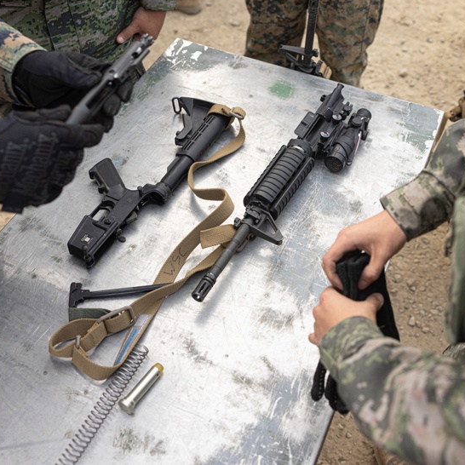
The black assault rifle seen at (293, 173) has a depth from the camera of 1.24 m.
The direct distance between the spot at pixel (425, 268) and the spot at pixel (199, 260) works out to 0.93 m.
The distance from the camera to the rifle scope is 1.30 m.
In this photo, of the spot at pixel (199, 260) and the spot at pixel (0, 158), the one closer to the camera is the spot at pixel (0, 158).
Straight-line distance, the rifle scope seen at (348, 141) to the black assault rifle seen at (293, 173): 0.13 m.
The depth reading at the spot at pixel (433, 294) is 1.85 m.
